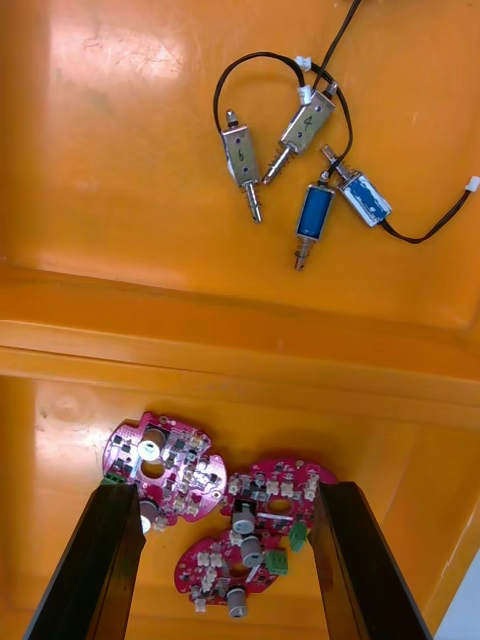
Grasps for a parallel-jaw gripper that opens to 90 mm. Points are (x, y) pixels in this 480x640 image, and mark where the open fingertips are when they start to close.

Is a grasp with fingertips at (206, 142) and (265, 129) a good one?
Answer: Yes

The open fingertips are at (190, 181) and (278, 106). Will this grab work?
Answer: Yes

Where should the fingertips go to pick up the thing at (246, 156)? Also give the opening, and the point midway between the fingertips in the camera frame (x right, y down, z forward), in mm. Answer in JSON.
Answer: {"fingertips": [[213, 185], [276, 168]], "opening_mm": 37, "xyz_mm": [8, -75, 222]}

